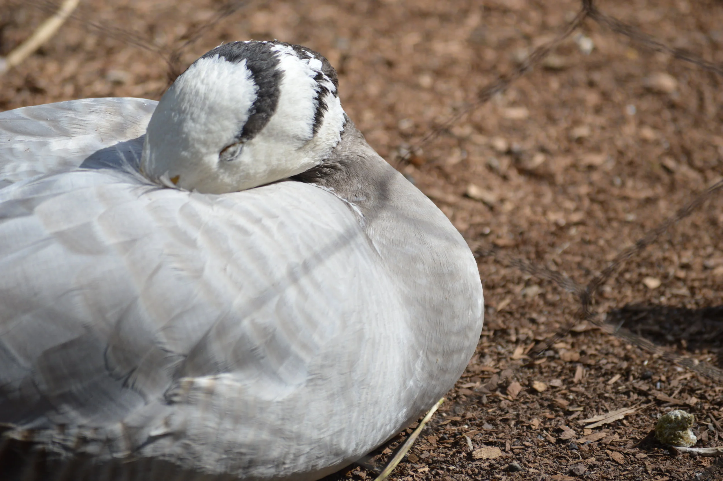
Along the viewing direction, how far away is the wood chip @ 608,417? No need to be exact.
40 centimetres.
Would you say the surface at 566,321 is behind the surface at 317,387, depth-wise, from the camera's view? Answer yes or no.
Yes.
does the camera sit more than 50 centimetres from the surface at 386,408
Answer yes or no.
No.
